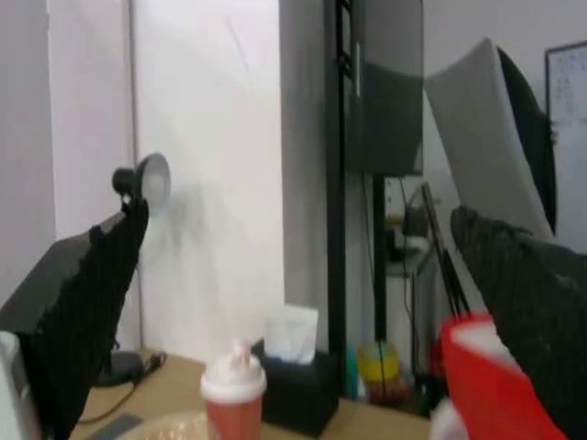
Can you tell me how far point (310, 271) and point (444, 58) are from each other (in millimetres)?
2095

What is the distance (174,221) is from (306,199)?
41.1 cm

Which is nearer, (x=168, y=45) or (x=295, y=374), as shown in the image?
(x=295, y=374)

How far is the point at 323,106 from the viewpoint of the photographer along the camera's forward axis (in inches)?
44.78

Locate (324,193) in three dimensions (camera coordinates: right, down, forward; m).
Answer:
(0.096, -0.063, 1.152)

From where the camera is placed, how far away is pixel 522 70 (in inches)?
94.66

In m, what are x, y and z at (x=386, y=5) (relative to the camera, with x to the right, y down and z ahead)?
(0.264, -0.462, 1.050)

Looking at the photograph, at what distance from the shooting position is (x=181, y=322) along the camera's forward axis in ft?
3.60

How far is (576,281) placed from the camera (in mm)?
85

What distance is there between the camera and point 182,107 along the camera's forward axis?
1064 millimetres

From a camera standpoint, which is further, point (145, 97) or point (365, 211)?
point (365, 211)

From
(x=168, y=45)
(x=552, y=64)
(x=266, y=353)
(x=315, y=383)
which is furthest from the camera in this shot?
(x=552, y=64)

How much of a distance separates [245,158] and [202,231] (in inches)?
8.53

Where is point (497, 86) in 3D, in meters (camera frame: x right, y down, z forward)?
(0.782, -0.386, 1.439)

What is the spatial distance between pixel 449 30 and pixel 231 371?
2.68 meters

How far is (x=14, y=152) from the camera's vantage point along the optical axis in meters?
1.16

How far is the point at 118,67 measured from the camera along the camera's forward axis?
1127 millimetres

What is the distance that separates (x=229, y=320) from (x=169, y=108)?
51.5 centimetres

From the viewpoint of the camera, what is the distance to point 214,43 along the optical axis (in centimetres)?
100.0

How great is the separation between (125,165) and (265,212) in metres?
0.53

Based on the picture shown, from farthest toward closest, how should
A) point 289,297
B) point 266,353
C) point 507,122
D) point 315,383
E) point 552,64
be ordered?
point 552,64 → point 507,122 → point 289,297 → point 266,353 → point 315,383

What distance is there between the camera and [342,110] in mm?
951

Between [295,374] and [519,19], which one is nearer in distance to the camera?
[295,374]
